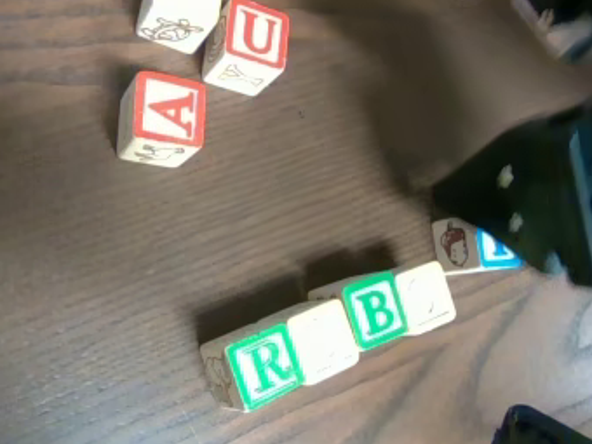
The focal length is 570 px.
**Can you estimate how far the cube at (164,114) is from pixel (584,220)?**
16.5 cm.

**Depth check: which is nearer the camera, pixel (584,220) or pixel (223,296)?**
Pixel (584,220).

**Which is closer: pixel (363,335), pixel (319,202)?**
Pixel (363,335).

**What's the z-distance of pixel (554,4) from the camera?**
23.9 cm.

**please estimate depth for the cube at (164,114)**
22.9 cm.

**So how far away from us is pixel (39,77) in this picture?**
23.5 cm.

